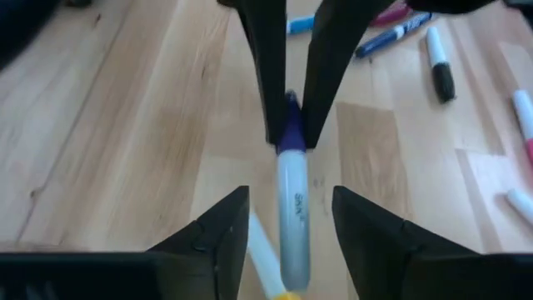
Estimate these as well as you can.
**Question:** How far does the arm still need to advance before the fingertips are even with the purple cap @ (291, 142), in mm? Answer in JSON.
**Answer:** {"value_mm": 8}

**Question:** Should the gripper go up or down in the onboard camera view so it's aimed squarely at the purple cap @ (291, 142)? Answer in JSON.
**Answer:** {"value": "up"}

